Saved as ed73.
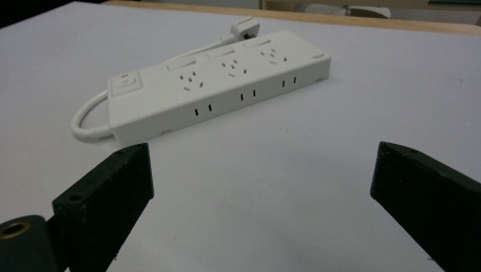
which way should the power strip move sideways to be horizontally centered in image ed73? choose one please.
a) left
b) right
b
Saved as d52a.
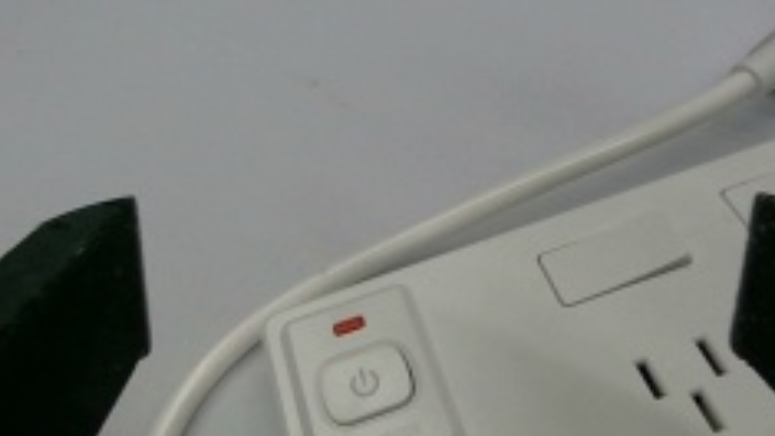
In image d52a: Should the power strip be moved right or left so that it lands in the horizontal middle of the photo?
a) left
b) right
a
